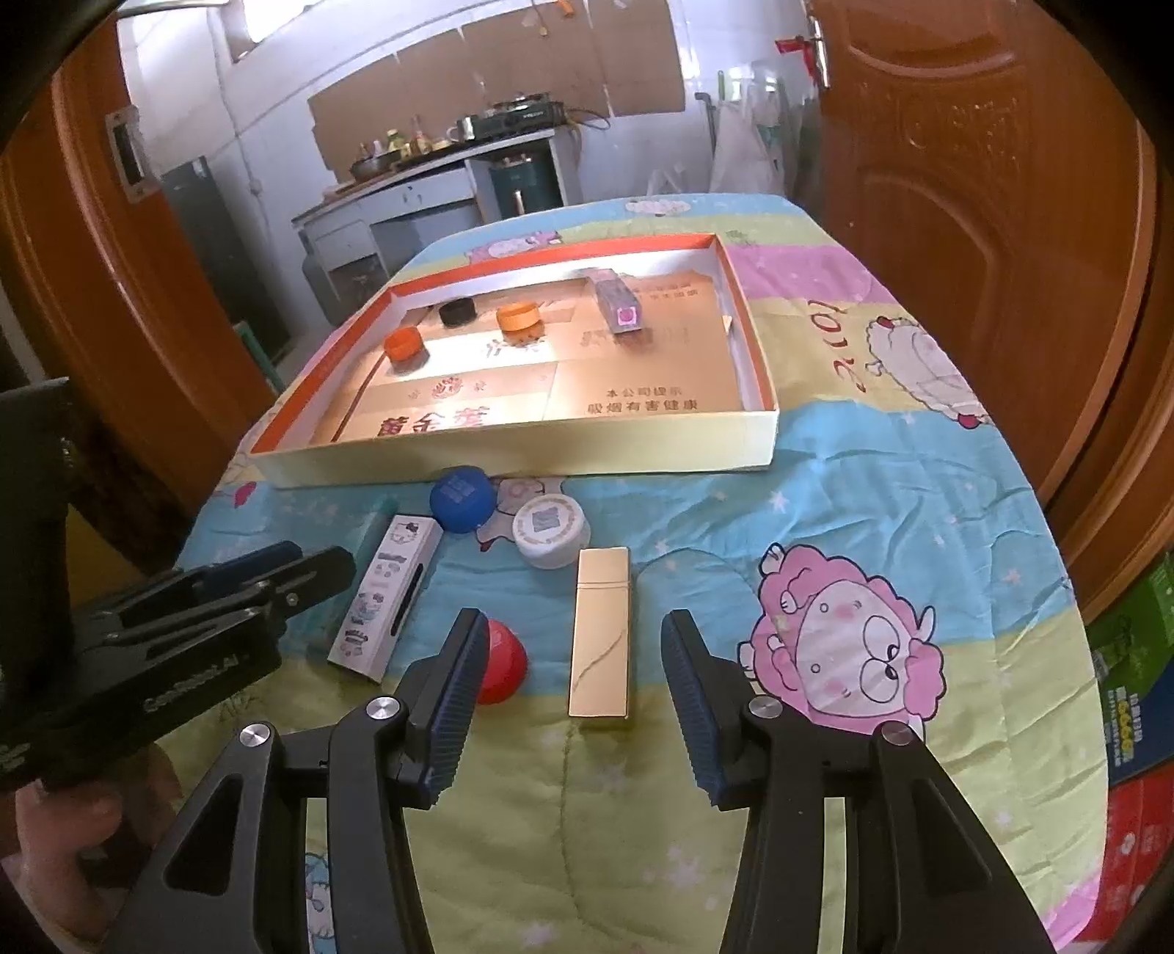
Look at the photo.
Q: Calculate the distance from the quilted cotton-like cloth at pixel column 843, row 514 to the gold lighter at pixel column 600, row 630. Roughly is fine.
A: 11 cm.
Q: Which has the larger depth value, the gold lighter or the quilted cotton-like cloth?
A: The quilted cotton-like cloth.
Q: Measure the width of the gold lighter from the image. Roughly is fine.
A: 2 cm.
